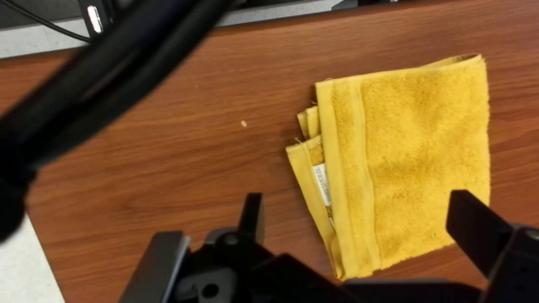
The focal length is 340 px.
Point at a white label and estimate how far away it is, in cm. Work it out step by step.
Location: (319, 170)
Endpoints: (318, 165), (328, 206)
Size in pixels = √((328 − 318)² + (206 − 165)²) = 42 px
Actual size ≈ 4.3 cm
Depth = focal length × actual size ÷ size in pixels = 340 × 4.3 ÷ 42 = 34.8 cm
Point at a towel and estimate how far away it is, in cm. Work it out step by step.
Location: (394, 149)
Endpoints: (300, 186), (488, 152)
Size in pixels = √((488 − 300)² + (186 − 152)²) = 191 px
Actual size ≈ 20.0 cm
Depth = focal length × actual size ÷ size in pixels = 340 × 20.0 ÷ 191 = 35.6 cm
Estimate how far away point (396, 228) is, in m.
0.35
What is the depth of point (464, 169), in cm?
35.5
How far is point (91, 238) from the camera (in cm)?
31.5
